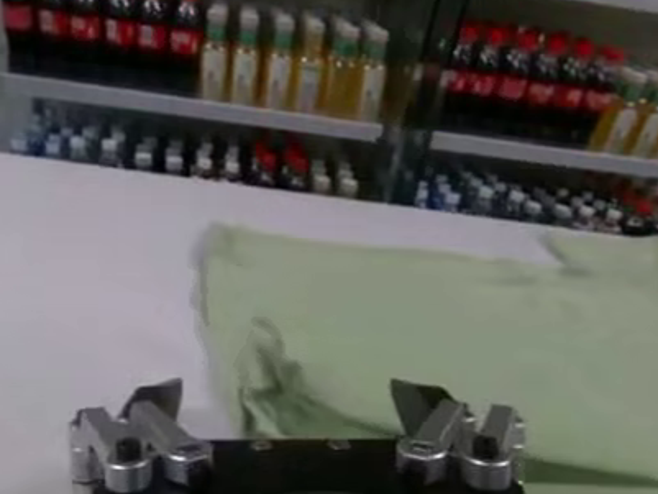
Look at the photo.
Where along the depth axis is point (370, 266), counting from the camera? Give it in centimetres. Around 47 cm.
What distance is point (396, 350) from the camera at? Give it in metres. About 0.39 m.
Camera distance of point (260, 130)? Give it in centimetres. 144 cm from the camera.
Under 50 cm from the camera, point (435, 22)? no
